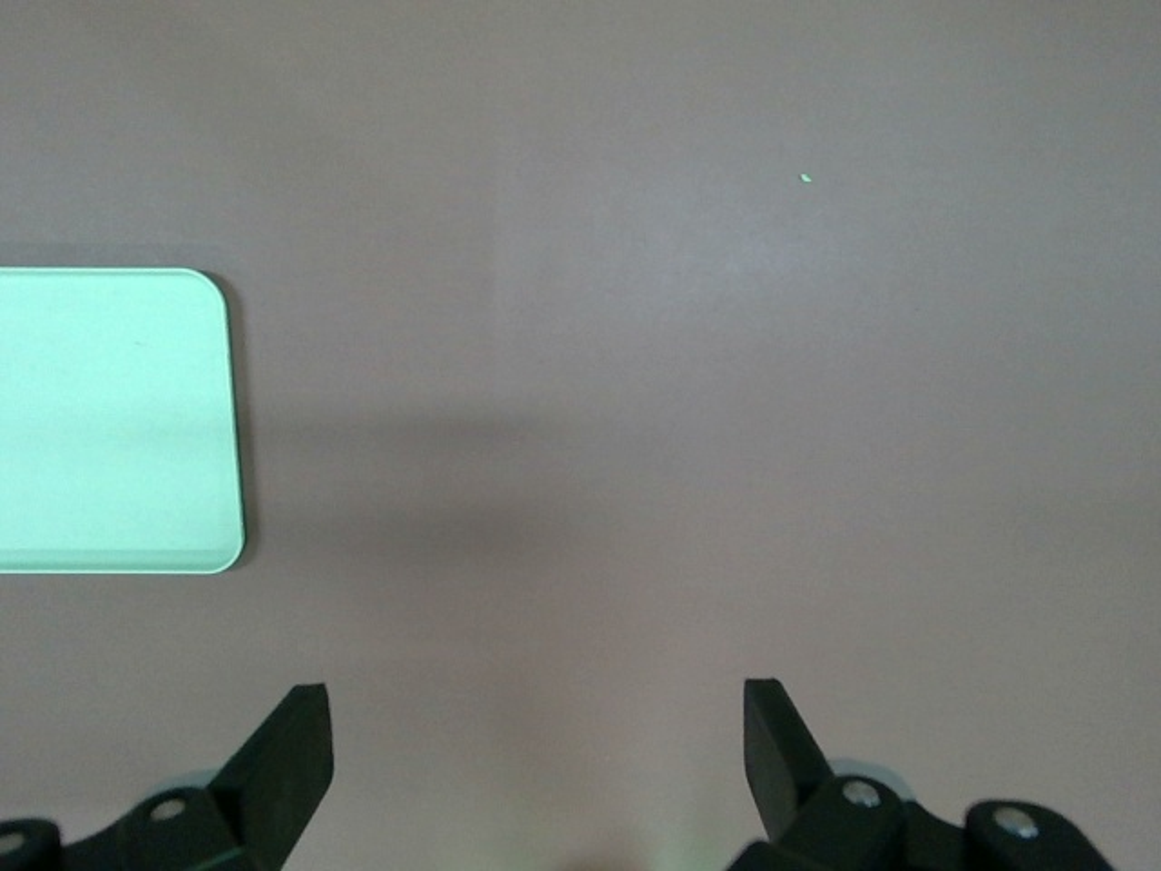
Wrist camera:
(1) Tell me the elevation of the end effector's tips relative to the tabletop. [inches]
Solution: I'd estimate 17.5 inches.
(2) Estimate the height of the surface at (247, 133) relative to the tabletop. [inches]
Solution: It's 0.0 inches up.
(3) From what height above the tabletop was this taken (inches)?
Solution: The camera is at 23.4 inches.
